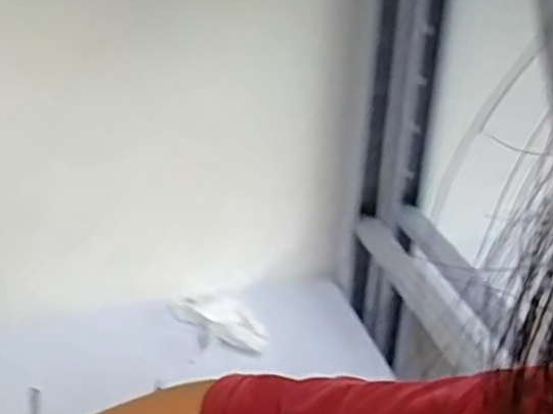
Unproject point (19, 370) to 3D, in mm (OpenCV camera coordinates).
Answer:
(-260, 166, 750)

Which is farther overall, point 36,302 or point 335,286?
point 335,286

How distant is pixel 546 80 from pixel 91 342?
603mm

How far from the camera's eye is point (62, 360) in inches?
30.23

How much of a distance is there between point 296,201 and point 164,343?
0.217 meters

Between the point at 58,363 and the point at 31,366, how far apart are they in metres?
0.027

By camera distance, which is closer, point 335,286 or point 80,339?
point 80,339

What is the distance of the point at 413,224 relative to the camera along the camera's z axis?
2.825 feet

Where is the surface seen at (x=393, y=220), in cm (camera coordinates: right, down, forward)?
(14.0, 1.6, 87.4)

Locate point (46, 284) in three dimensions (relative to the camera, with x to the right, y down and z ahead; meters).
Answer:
(-0.240, 0.081, 0.767)

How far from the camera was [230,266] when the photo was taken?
85.1 centimetres

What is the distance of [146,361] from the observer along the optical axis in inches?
31.08

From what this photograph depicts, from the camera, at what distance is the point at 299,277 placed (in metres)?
0.895

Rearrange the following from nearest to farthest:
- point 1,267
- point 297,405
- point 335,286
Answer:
point 297,405, point 1,267, point 335,286

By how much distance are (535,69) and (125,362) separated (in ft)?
1.880

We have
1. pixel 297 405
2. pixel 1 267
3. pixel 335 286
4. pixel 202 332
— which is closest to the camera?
pixel 297 405

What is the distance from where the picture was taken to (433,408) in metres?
0.333

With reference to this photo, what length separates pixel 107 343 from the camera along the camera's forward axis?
0.784 metres

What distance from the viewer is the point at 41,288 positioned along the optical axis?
2.510ft

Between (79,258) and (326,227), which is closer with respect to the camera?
(79,258)

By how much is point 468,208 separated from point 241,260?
39.2cm

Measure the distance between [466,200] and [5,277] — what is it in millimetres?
640

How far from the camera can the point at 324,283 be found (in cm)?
90.7
